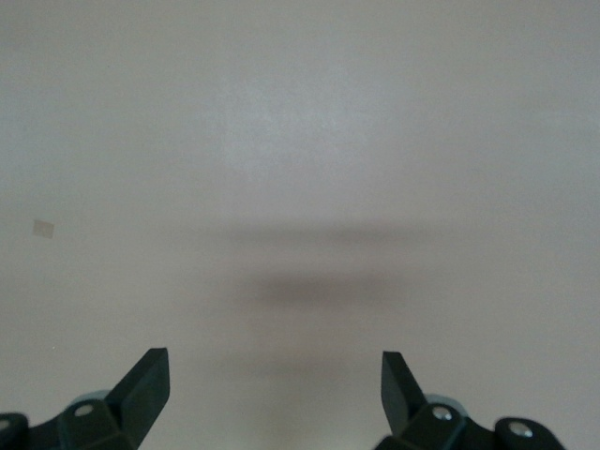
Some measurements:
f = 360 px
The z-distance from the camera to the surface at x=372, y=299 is 22.3 in.
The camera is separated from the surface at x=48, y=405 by 23.2 in.
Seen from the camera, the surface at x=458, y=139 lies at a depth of 20.9 in.
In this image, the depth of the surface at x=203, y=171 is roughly 21.1 in.
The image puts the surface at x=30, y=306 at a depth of 22.2 in.
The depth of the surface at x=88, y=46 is 20.0 in.
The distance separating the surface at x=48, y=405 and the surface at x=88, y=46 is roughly 22.3 in.
